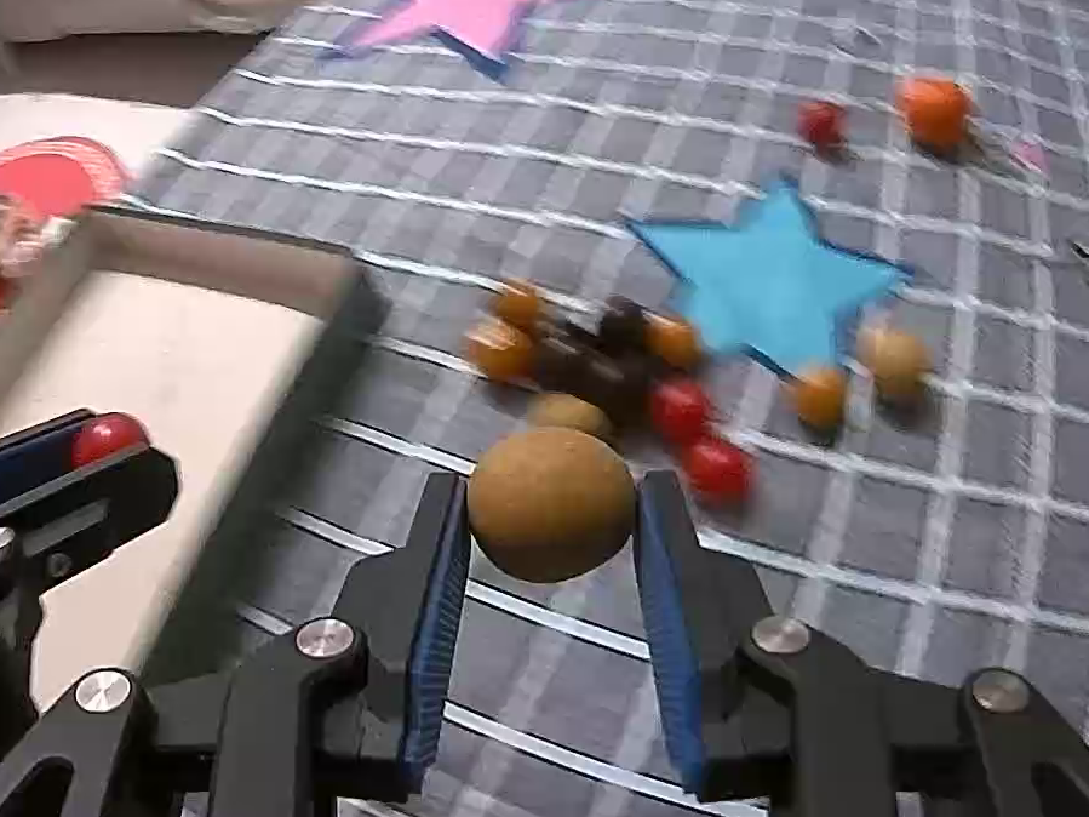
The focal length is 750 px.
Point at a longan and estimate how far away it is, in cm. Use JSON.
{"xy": [551, 504], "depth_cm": 10.6}
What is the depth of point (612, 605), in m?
0.232
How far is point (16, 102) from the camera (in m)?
1.895
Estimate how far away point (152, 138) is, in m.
1.518
